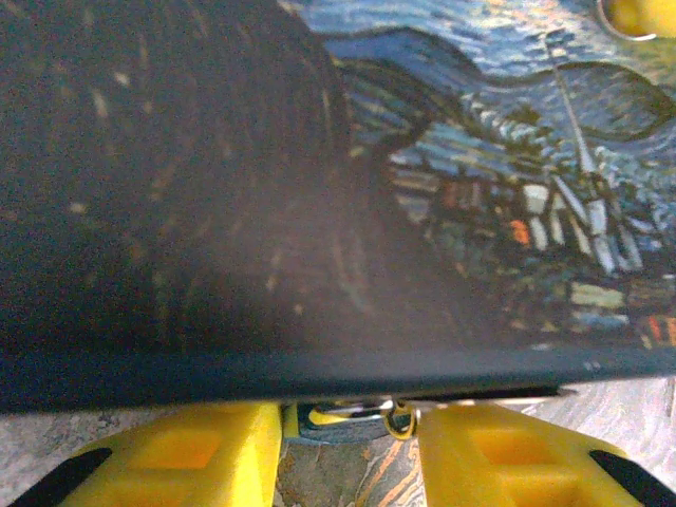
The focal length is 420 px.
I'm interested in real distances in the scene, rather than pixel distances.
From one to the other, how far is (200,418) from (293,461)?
33mm

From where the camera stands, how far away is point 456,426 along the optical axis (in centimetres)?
7.0

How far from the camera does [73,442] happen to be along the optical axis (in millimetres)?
81

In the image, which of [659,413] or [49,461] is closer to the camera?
[49,461]

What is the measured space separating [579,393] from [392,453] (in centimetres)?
7.6

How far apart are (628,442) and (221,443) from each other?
14.5 centimetres

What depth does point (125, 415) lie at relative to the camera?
0.086 meters

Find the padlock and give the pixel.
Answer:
(343, 418)

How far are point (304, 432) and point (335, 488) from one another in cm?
1.9

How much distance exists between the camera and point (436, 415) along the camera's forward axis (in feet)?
0.251

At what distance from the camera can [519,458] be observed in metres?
0.071

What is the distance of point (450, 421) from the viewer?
0.072 m

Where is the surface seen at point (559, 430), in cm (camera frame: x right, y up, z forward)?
(3.6, -3.0, 6.9)

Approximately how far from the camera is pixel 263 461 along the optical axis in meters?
0.075

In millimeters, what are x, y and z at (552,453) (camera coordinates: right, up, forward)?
(32, -31, 63)

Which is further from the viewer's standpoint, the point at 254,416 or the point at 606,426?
the point at 606,426

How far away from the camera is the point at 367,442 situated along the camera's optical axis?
10.6cm

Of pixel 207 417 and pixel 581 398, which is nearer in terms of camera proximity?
pixel 207 417
